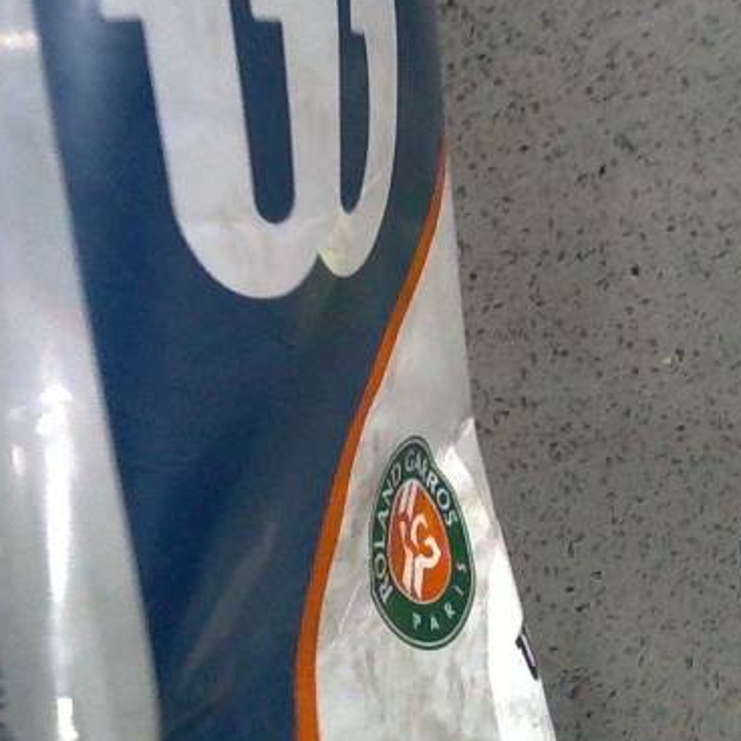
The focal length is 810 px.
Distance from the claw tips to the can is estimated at 6.2 centimetres.
